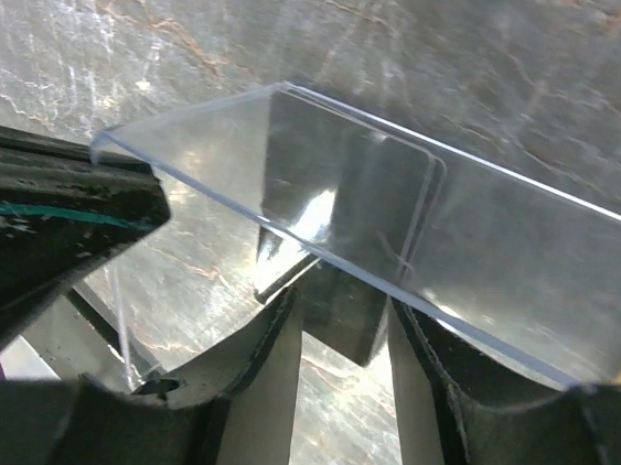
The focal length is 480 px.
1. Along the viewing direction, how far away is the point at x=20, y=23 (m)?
about 0.218 m
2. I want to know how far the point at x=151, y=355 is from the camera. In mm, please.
about 294 mm
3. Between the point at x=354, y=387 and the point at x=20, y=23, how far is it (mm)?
about 213 mm
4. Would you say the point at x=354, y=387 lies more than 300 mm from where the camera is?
no
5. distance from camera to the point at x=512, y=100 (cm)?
about 11.0 cm
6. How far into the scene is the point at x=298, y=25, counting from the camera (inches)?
about 5.4 in
